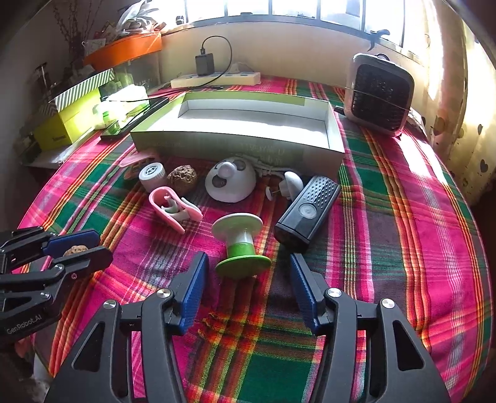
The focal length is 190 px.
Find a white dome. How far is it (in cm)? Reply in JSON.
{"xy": [231, 182], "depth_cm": 15.5}
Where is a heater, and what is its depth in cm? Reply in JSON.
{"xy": [379, 93], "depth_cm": 20.2}
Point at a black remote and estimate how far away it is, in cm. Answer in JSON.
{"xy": [307, 214], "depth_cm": 12.6}
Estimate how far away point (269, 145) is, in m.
0.165
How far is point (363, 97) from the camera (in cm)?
22.5
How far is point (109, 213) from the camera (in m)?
0.160
